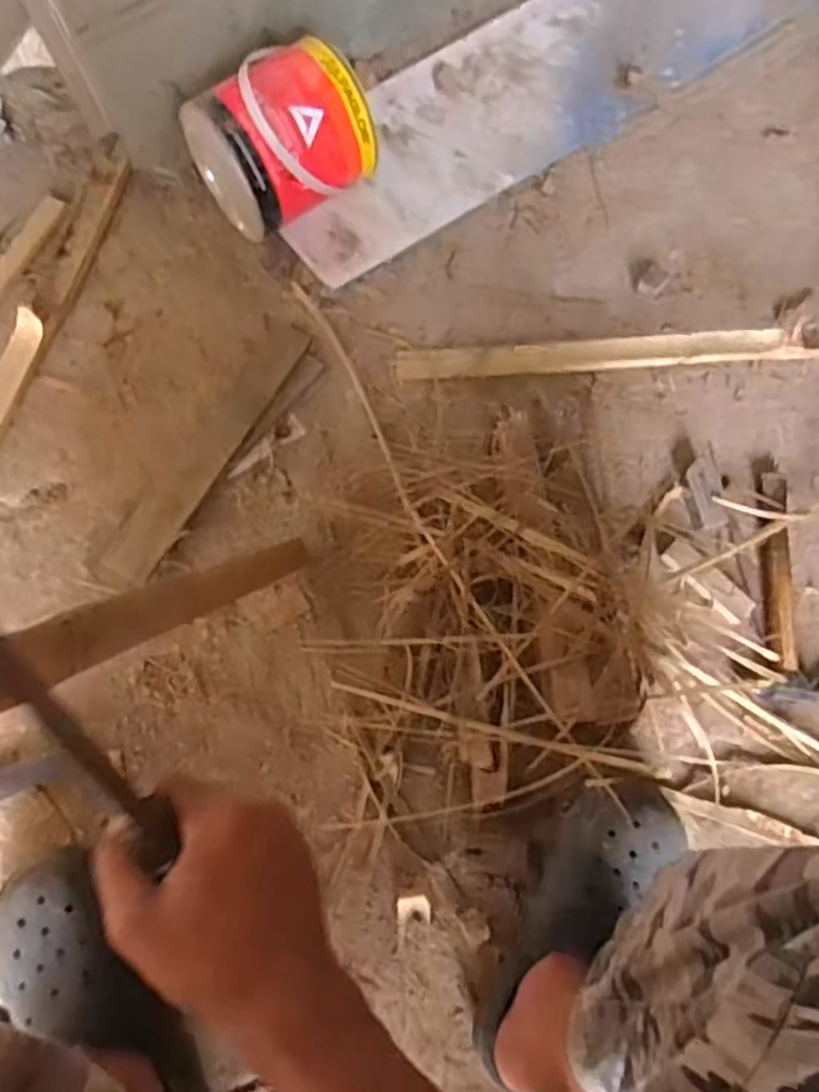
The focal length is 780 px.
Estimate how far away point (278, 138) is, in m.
0.79
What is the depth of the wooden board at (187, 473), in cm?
83.4
